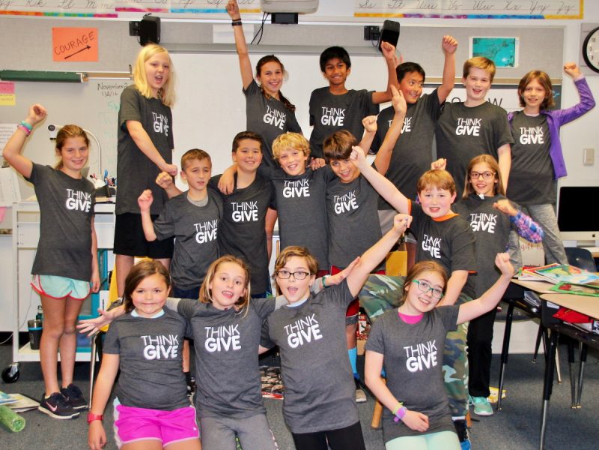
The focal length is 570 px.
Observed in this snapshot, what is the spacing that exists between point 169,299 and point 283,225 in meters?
0.75

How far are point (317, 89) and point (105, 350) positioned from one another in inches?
83.1

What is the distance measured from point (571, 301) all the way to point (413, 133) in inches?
53.1

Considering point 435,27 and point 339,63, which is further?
point 435,27

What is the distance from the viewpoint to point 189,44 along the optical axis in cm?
427

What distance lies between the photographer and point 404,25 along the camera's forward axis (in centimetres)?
441

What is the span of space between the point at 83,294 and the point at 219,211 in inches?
36.2

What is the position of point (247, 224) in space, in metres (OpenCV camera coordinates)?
(-0.27, 0.00, 2.98)

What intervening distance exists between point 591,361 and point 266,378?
2.30m

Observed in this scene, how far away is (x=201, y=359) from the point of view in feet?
7.70

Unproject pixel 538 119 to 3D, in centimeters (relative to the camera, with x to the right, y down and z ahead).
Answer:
(150, -66, 357)

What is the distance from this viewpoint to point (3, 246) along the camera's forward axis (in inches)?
176

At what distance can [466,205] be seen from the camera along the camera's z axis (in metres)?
2.99

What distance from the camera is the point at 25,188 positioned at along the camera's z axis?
4367mm

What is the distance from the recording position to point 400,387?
2244 mm

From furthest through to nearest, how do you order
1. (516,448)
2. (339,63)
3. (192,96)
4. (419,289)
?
(192,96) → (339,63) → (516,448) → (419,289)

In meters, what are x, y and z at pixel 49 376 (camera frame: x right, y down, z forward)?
(-1.37, 0.83, 3.13)

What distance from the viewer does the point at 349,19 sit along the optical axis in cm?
438

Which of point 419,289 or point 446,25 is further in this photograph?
point 446,25

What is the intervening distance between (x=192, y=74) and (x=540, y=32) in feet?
8.94

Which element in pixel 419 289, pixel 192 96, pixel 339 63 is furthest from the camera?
pixel 192 96

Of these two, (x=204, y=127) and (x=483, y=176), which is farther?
(x=204, y=127)

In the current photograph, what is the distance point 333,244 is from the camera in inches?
114
